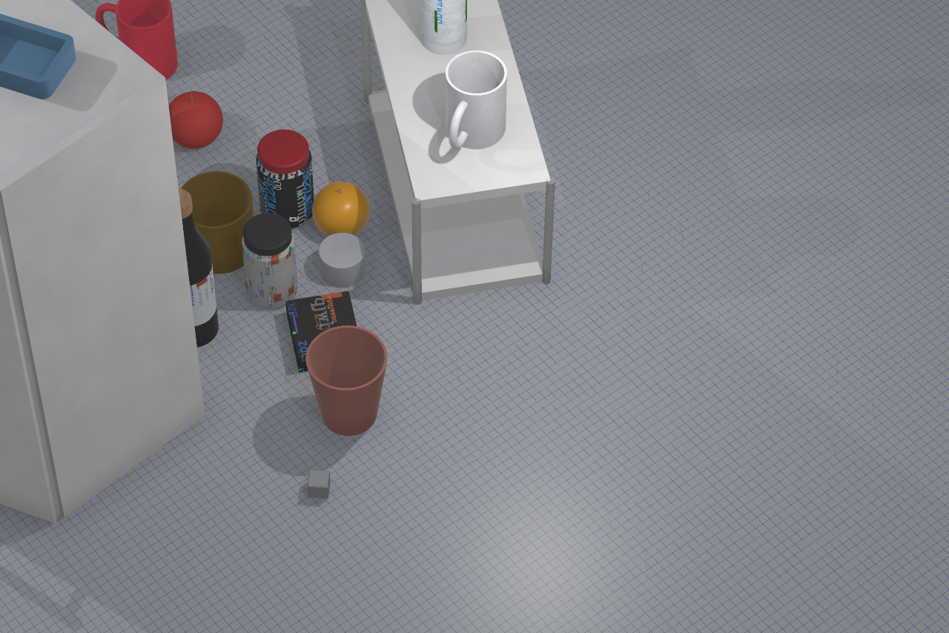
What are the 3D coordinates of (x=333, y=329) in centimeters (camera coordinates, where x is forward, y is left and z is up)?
(308.9, 15.9, -1.5)

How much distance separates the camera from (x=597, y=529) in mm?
3051

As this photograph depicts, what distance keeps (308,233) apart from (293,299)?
128 millimetres

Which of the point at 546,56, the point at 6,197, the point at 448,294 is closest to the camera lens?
the point at 6,197

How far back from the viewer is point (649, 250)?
3300 millimetres

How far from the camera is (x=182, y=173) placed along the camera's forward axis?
337.0cm

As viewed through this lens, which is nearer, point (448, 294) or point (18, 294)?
point (18, 294)

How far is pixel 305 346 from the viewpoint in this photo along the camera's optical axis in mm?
3171

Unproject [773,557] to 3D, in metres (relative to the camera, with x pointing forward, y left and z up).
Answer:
(3.030, -0.330, -0.266)

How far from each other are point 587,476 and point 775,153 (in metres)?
0.545

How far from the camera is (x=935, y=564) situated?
3.026m

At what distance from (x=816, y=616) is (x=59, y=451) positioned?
2.751ft

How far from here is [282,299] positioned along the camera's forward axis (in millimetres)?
3226

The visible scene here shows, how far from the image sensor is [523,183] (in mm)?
3124

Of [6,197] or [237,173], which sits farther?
[237,173]

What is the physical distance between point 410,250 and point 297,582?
47.5cm

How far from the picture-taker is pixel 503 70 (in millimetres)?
3116
